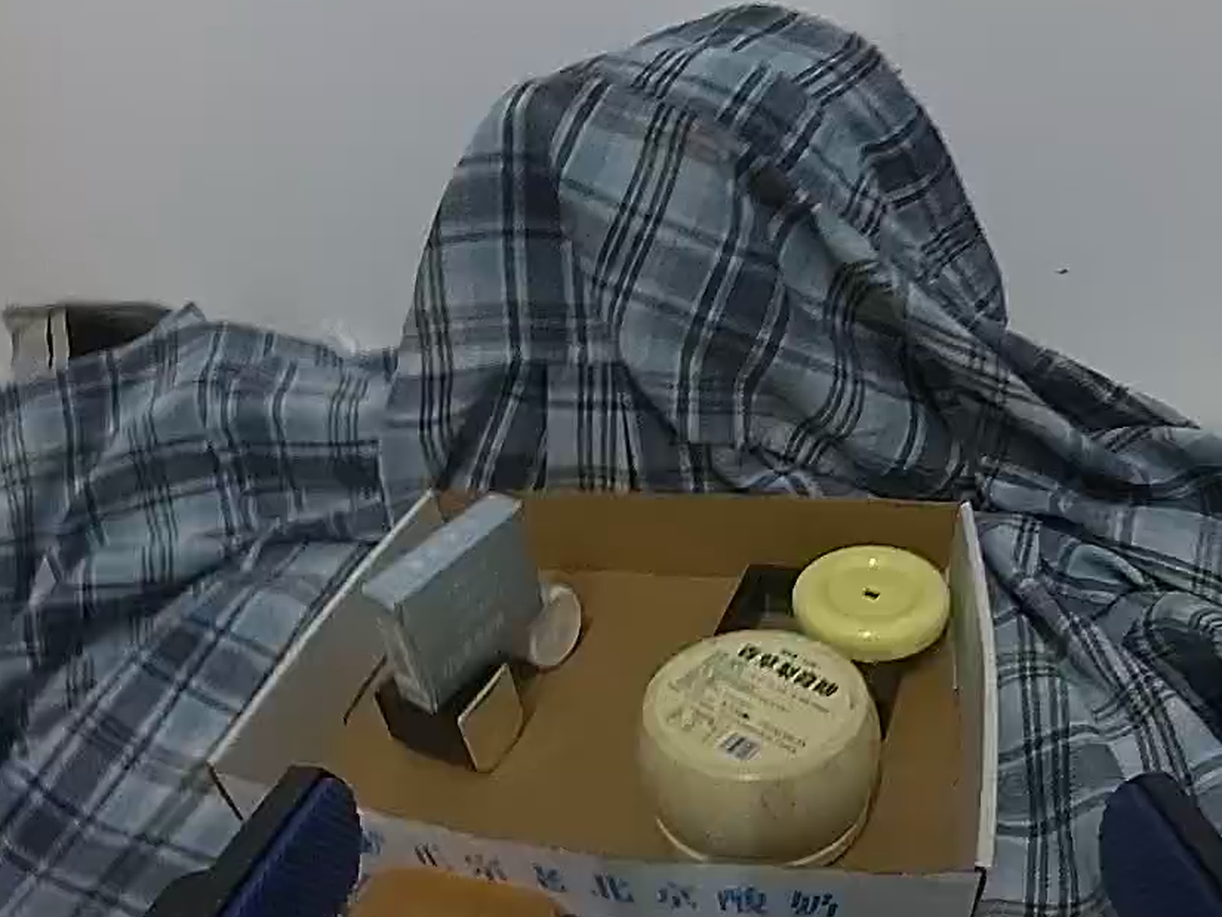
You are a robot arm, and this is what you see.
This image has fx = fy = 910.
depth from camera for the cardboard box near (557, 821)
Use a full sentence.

The camera is separated from the cardboard box near (557, 821) by 28.6 cm.

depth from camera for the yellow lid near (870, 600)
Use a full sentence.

The camera is separated from the yellow lid near (870, 600) by 32.8 cm.

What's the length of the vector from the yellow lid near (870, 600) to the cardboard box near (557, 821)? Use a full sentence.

The estimated distance from the cardboard box near (557, 821) to the yellow lid near (870, 600) is 13.6 cm.

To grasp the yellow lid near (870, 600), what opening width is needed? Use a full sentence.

The width across the yellow lid near (870, 600) works out to 5.7 cm.

